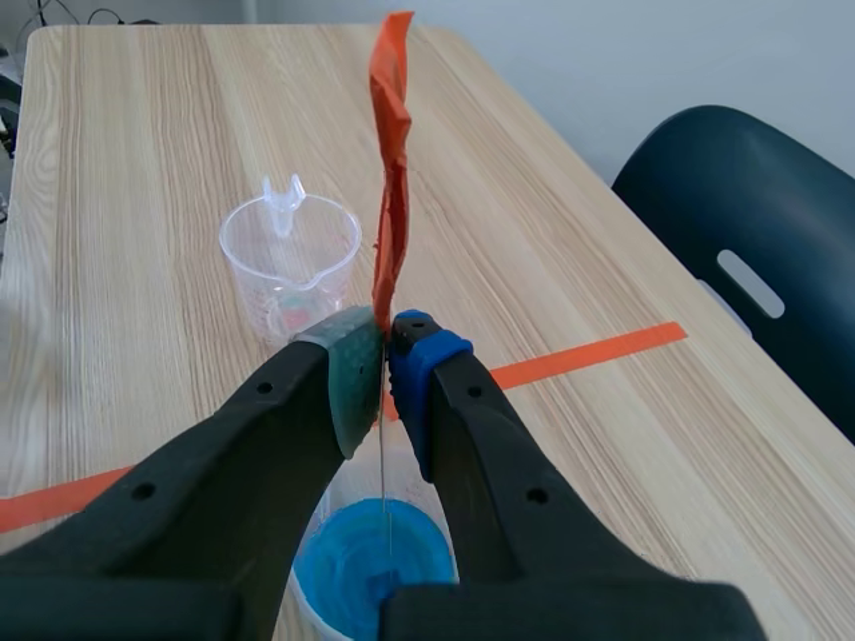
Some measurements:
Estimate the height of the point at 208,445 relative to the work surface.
It's 26.3 cm up.
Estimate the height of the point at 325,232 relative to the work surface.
It's 6.1 cm up.
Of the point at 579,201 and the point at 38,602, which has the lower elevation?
It's the point at 579,201.
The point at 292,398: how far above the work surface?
Its height is 25.6 cm.
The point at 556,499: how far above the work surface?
Its height is 27.2 cm.
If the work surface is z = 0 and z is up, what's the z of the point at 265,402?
Its height is 25.8 cm.
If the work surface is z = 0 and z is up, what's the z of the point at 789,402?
Its height is 0.0 cm.
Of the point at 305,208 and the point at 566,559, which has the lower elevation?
It's the point at 305,208.
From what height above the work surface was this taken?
The camera is at 33.3 cm.
